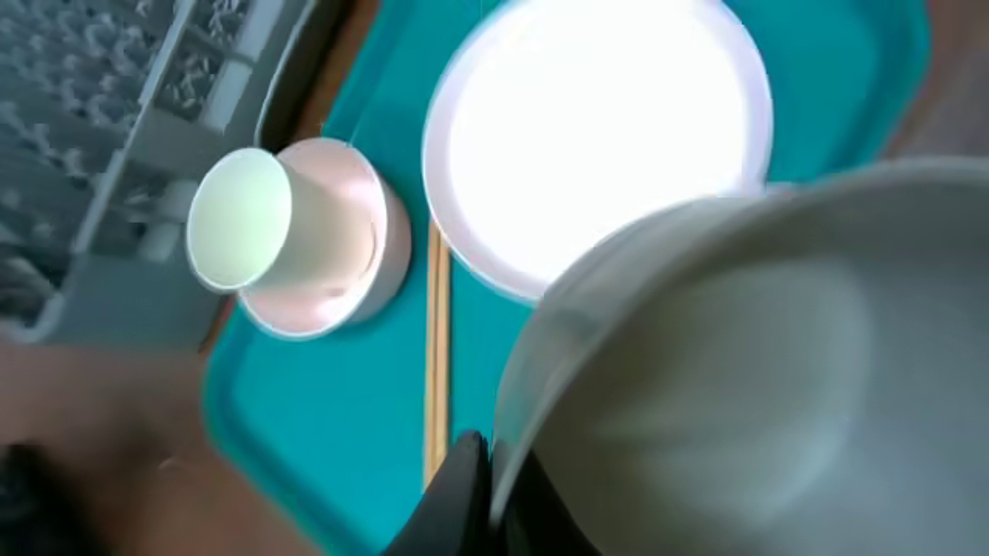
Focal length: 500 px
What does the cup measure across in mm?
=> 67 millimeters
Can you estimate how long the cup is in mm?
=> 97 millimeters
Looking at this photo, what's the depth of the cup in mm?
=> 250 millimeters
